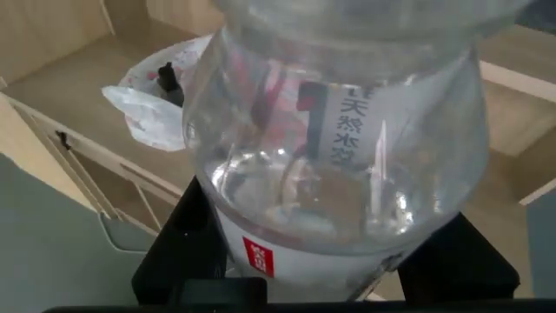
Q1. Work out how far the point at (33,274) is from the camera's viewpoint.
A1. About 1023 mm

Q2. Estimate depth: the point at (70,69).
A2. About 723 mm

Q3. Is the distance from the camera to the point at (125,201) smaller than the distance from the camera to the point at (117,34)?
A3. No

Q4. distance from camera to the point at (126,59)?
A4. About 765 mm

